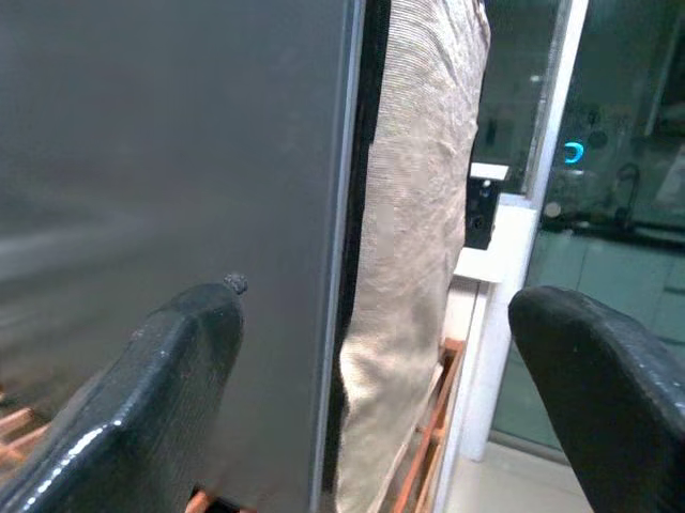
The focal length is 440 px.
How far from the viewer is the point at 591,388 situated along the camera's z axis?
7.2 centimetres

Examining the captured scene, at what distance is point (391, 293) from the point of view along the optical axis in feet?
1.052

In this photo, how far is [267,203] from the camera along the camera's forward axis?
0.272 meters

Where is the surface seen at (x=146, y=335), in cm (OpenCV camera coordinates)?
(-3.3, 1.2, 7.0)

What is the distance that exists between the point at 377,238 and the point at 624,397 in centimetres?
22.7

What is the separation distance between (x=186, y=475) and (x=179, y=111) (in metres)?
0.258

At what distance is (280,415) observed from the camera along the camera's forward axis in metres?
0.316

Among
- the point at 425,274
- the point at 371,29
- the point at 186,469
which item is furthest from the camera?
the point at 425,274

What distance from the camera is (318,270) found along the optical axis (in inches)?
10.91

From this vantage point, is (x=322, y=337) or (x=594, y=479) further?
(x=322, y=337)

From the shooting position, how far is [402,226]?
1.017 ft

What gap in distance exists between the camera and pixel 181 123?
279mm

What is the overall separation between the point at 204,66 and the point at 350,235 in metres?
0.136

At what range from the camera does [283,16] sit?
23.9 centimetres

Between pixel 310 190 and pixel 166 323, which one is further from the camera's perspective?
pixel 310 190

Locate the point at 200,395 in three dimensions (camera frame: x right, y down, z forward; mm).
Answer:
(-25, 23, 75)

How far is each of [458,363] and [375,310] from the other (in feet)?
1.840

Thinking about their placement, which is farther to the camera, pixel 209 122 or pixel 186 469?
pixel 209 122

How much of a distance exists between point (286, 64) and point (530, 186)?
106.9cm

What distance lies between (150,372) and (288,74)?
0.222 meters

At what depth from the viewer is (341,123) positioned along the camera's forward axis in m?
0.249

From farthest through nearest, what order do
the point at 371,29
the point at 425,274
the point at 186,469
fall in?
the point at 425,274 → the point at 371,29 → the point at 186,469

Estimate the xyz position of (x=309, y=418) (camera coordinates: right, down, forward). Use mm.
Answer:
(-27, 110, 307)
